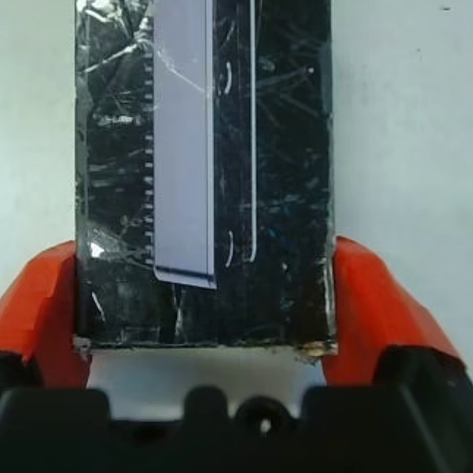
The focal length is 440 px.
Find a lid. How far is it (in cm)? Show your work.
Pixel: (205, 114)
Edges: (76, 139), (329, 138)
Apparent size = √((329 − 76)² + (139 − 138)²) = 253 px
Real size ≈ 6.1 cm
Distance from the camera = focal length × real size ÷ apparent size = 440 × 6.1 ÷ 253 = 10.6 cm
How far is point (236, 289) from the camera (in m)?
0.104
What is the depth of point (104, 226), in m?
0.104
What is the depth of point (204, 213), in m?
0.105
